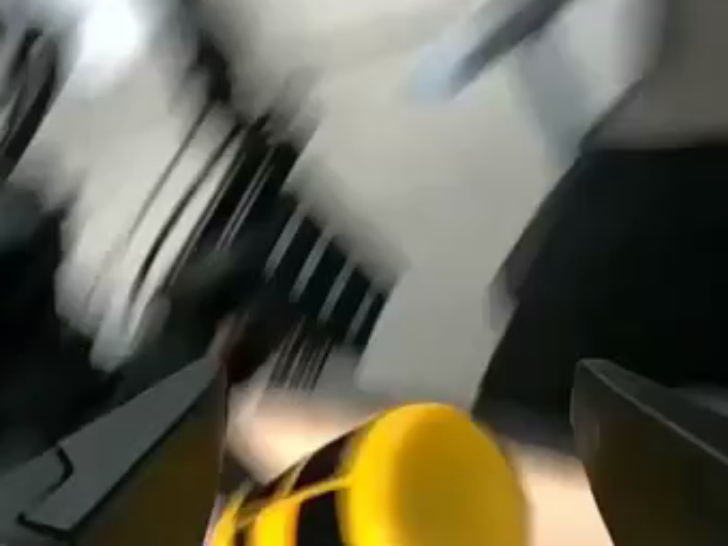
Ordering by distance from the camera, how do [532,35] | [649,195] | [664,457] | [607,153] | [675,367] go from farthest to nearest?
[532,35]
[607,153]
[649,195]
[675,367]
[664,457]

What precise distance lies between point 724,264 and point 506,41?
337 mm

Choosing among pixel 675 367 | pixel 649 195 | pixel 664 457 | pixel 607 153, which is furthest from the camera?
pixel 607 153

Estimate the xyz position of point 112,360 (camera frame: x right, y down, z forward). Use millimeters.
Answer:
(-82, 29, 223)

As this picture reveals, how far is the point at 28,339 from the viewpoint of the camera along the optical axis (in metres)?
0.21

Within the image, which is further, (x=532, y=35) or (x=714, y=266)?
(x=532, y=35)

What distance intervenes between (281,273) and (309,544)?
52.8 cm

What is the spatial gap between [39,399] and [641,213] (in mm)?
509

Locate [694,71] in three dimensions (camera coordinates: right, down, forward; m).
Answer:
(0.282, -0.172, 0.598)

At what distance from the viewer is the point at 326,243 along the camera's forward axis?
683 mm

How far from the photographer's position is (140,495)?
0.236 ft

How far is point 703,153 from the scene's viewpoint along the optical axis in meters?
0.57

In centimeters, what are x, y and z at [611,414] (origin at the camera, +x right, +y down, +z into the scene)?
(3.3, 1.9, 9.5)

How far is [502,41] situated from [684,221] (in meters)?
0.29

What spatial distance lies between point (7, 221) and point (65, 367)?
0.166 feet

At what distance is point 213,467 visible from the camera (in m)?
0.10

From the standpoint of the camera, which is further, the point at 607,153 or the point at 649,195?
the point at 607,153

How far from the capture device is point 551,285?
2.062 ft

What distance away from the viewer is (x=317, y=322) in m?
0.67

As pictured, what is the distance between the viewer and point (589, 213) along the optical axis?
2.055 feet

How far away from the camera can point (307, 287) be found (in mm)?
665
